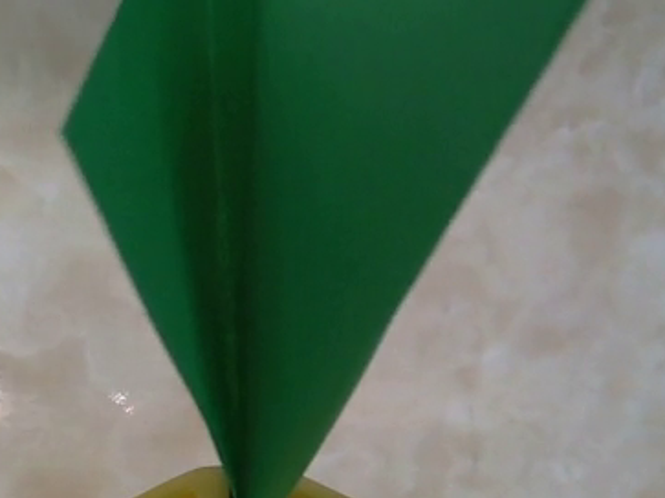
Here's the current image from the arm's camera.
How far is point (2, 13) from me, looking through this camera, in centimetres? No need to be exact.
Maybe 15cm.
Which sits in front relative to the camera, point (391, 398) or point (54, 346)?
It's point (54, 346).
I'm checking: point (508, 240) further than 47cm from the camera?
No.
